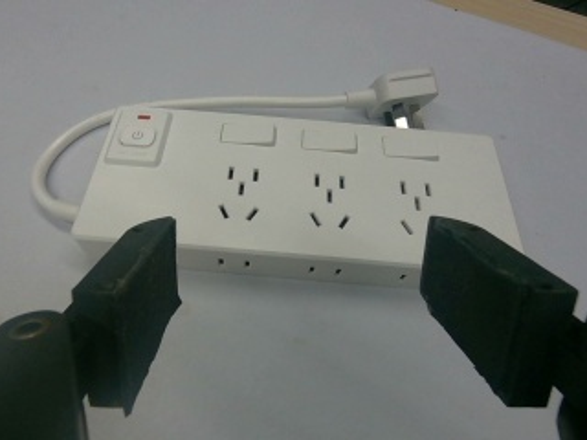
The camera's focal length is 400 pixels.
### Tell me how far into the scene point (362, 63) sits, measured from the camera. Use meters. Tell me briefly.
The distance between the lens and point (362, 63) is 0.289 m.

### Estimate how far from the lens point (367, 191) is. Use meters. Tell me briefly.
The estimated depth of point (367, 191) from the camera is 0.201 m.

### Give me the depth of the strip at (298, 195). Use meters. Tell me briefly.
From the lens, the strip at (298, 195) is about 0.196 m away.

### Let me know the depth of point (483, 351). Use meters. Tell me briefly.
The distance between the lens and point (483, 351) is 0.081 m.

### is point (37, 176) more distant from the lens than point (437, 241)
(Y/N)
Y

